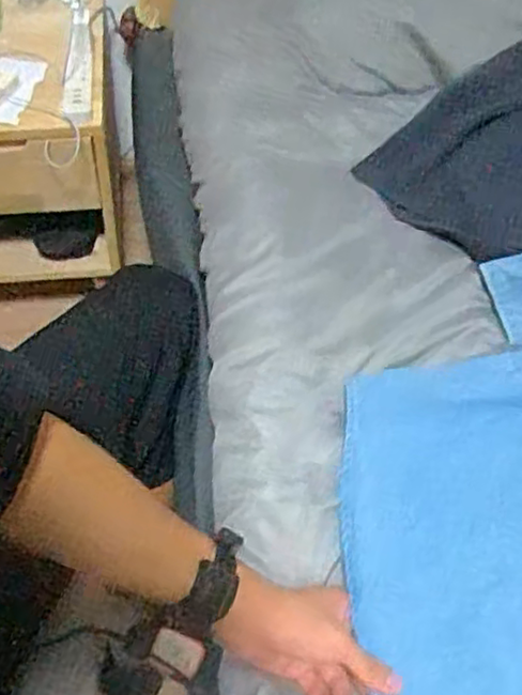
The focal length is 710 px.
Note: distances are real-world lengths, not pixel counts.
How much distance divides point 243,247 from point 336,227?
0.12 meters

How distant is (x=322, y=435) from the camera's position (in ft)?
2.33

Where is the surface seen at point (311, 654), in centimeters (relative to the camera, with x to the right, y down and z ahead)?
(3.9, 24.3, 60.2)

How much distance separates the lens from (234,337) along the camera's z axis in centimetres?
78.7

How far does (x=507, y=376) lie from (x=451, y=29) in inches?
28.77

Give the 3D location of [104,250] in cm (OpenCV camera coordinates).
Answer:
(-29.7, -18.4, 132.6)

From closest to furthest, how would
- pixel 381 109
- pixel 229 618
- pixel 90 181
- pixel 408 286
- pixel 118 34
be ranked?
1. pixel 229 618
2. pixel 408 286
3. pixel 381 109
4. pixel 90 181
5. pixel 118 34

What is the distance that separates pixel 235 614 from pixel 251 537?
100 mm

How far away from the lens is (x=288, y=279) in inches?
33.32

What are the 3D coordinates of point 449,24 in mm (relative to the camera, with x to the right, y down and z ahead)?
(325, -557, 1195)

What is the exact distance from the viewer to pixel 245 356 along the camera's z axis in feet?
2.52

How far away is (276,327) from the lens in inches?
31.59

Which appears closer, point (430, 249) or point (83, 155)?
point (430, 249)

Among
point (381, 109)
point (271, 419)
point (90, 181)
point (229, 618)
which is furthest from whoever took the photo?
point (90, 181)

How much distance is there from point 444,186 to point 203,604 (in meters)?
0.58

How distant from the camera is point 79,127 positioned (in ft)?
3.29

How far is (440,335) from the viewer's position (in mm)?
790

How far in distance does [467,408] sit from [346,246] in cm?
24.4

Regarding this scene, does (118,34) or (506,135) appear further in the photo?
(118,34)

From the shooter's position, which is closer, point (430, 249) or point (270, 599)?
point (270, 599)

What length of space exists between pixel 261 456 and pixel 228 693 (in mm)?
202

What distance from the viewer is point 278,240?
885mm

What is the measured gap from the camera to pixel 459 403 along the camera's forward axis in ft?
2.46
